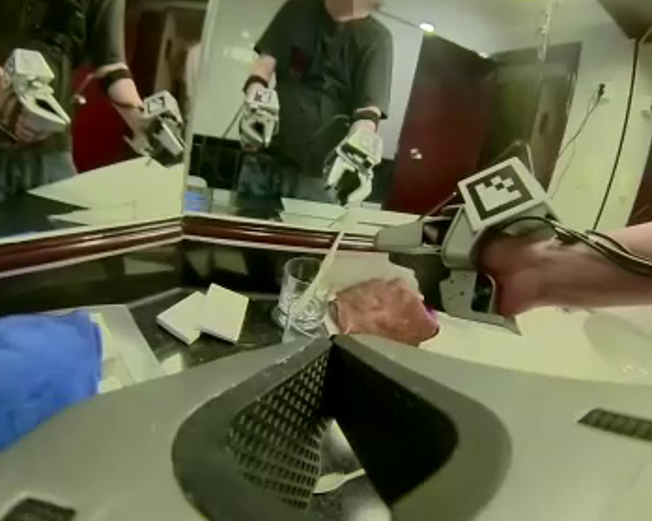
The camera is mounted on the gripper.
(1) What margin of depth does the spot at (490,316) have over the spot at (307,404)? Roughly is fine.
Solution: 134 mm
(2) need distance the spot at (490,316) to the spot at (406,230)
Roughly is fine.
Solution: 132 mm
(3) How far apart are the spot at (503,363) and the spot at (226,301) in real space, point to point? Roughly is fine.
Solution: 469 mm
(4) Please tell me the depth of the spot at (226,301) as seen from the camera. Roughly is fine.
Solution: 422 mm
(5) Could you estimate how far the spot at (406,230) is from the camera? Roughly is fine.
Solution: 318 mm
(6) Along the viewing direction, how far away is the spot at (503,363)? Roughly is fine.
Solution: 446 mm
